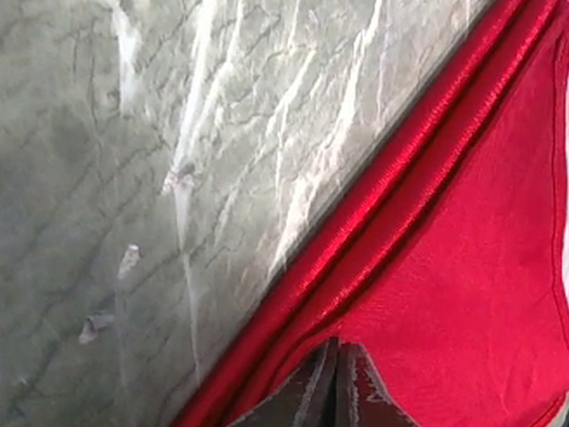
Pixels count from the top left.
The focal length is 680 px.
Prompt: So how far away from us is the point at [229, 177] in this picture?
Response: 0.117m.

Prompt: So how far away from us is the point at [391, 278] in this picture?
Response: 0.161m.

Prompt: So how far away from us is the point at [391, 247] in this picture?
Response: 0.157m.

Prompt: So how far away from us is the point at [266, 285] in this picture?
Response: 0.131m.

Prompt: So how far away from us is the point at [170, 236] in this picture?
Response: 0.108m.

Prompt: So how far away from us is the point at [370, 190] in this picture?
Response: 0.151m.

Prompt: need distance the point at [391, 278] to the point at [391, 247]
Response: 0.009m.

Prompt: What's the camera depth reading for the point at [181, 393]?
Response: 0.117m.

